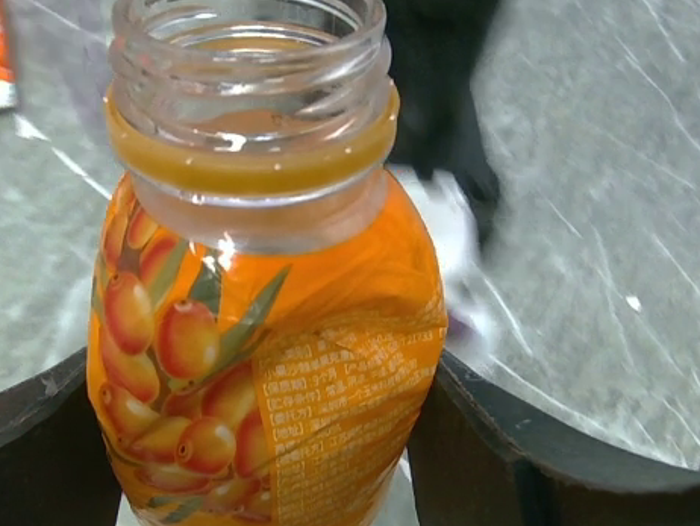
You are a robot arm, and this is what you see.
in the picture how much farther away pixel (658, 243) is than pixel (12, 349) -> approx. 11.5cm
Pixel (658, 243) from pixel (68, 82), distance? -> approx. 39.7cm
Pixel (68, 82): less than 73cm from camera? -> yes
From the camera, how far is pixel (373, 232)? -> approx. 8.8cm
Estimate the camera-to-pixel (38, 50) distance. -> approx. 38.0cm
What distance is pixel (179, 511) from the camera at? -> approx. 10.1cm
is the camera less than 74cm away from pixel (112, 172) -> yes
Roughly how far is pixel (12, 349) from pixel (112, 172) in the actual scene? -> approx. 11.9cm
